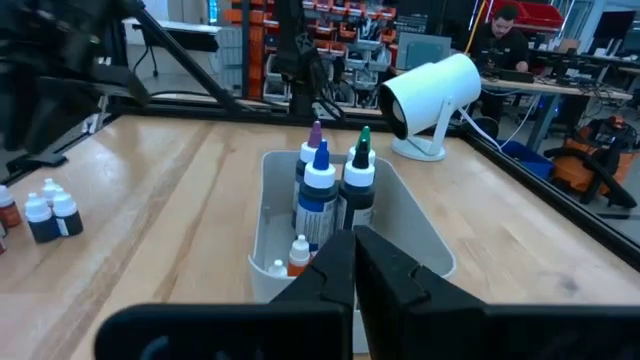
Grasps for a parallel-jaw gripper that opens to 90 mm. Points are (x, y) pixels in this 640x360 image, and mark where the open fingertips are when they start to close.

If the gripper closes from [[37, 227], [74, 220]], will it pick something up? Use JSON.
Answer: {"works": false, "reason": "too_narrow"}

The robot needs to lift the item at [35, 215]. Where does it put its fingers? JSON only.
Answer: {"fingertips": [[34, 247], [81, 195]]}

